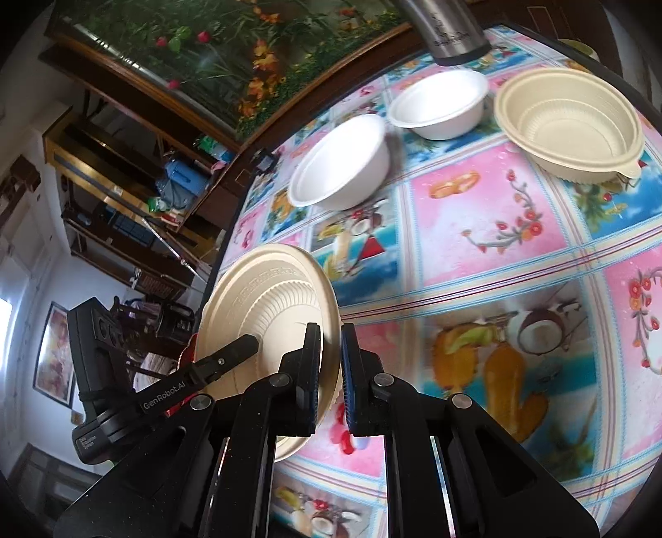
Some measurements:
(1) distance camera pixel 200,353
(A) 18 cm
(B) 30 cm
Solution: A
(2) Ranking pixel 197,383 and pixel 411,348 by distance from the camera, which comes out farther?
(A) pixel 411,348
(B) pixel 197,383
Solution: A
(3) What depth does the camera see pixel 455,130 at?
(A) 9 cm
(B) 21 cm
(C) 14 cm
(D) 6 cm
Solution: B
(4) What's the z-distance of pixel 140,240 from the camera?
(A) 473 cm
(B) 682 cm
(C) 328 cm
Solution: C
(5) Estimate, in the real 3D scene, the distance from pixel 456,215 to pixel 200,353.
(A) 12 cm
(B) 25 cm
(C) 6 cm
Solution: B
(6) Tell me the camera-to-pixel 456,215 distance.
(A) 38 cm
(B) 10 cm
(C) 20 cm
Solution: C
